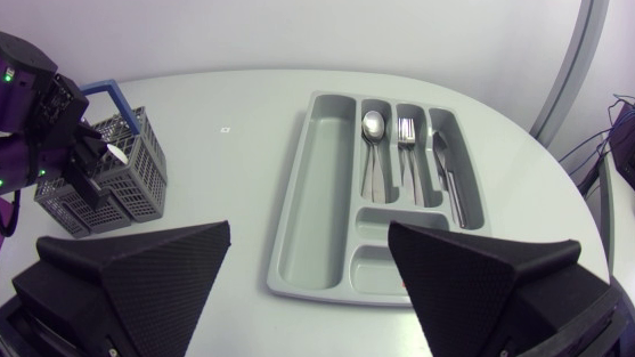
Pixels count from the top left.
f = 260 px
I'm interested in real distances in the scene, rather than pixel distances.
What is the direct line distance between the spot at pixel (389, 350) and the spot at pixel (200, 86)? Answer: Approximately 69 centimeters
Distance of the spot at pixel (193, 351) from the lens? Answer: Approximately 23 centimeters
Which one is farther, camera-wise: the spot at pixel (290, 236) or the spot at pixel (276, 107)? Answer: The spot at pixel (276, 107)
